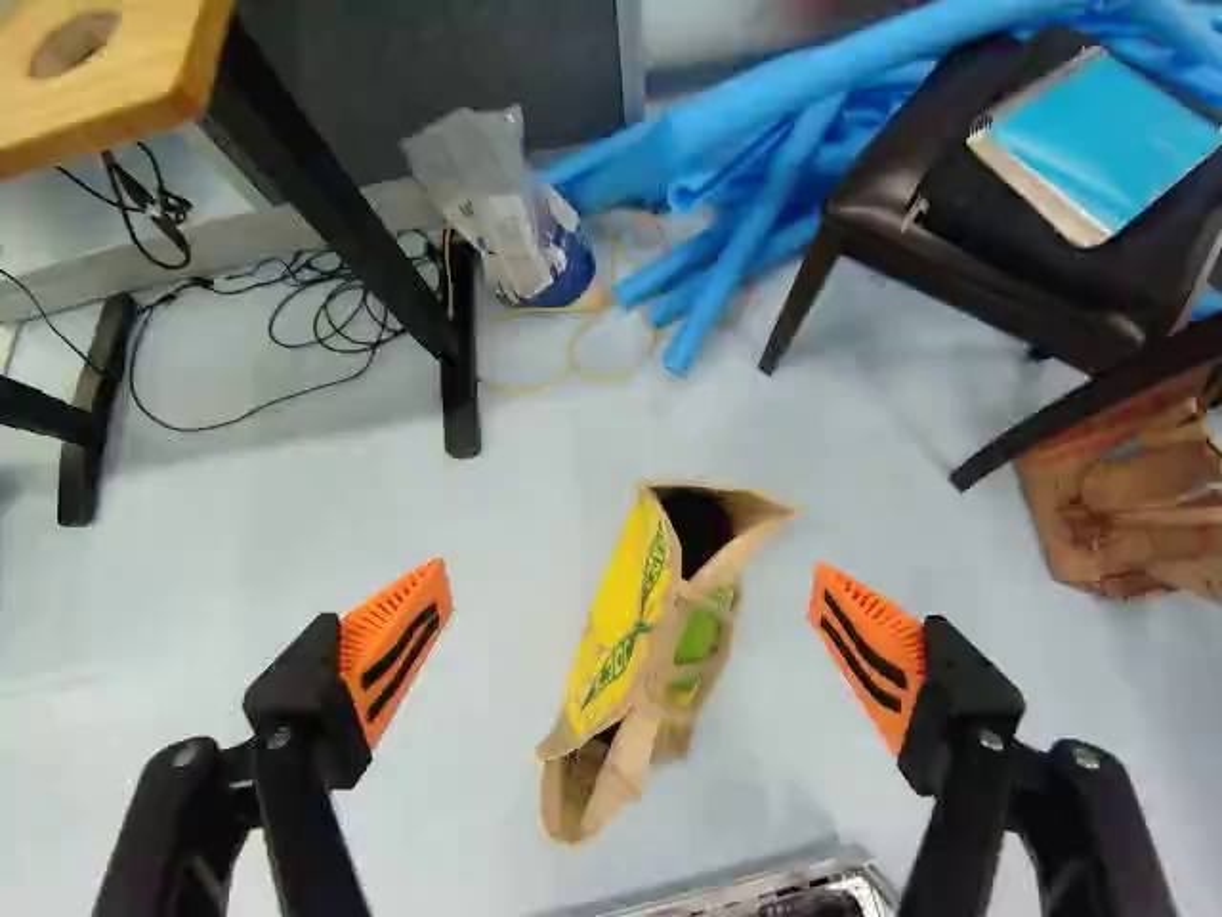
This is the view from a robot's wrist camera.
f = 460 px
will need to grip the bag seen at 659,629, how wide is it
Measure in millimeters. 223 millimeters
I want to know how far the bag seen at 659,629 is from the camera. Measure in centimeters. 57.7 centimeters from the camera.
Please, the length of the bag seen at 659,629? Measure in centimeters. Roughly 44.9 centimeters.
